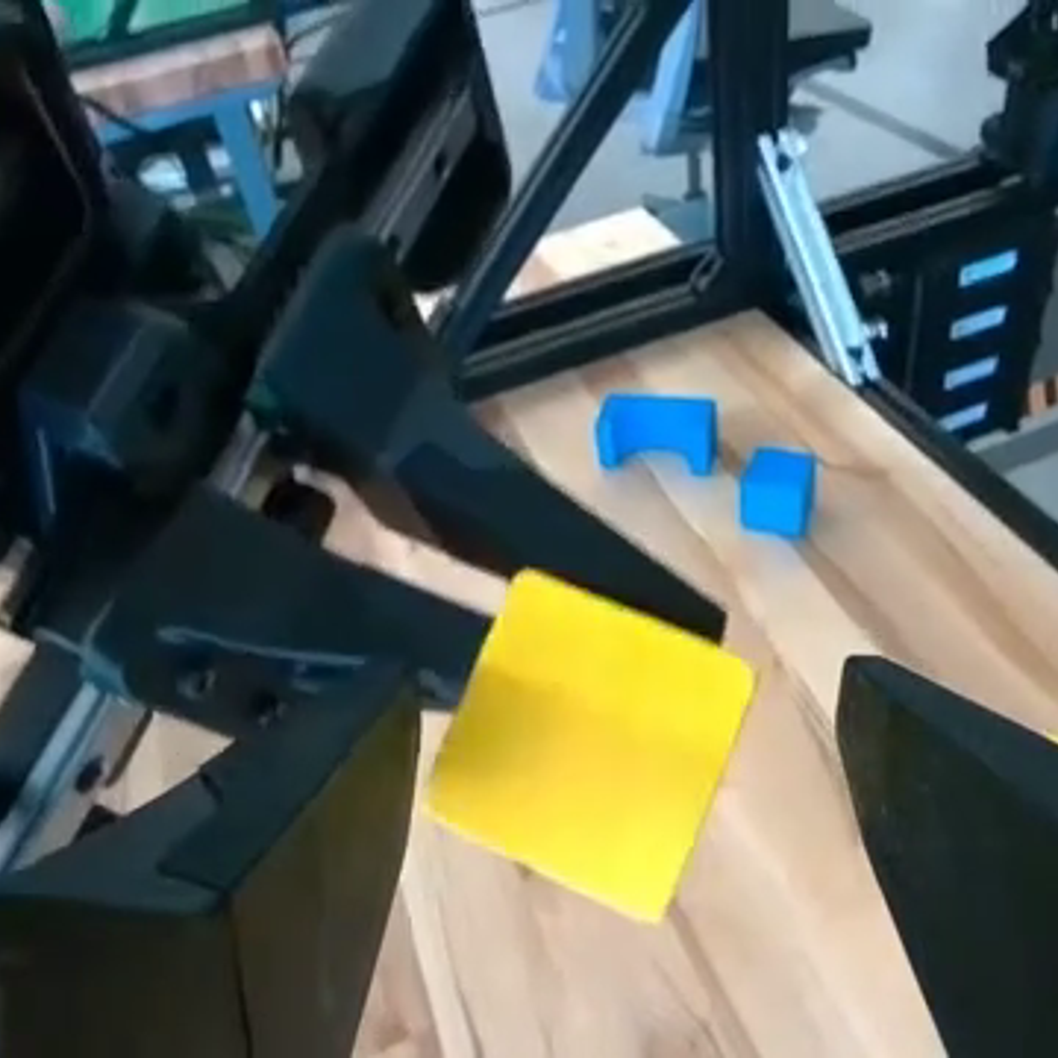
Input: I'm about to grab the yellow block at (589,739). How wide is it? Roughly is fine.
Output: 1 inch
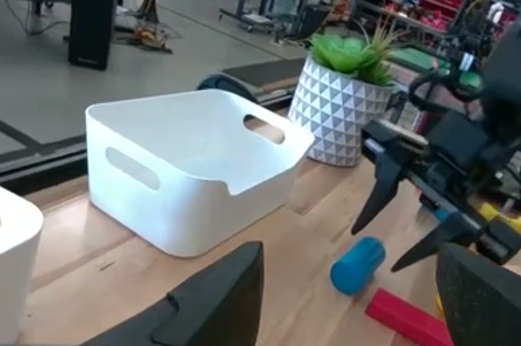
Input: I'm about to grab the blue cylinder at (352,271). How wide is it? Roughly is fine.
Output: 1 inch
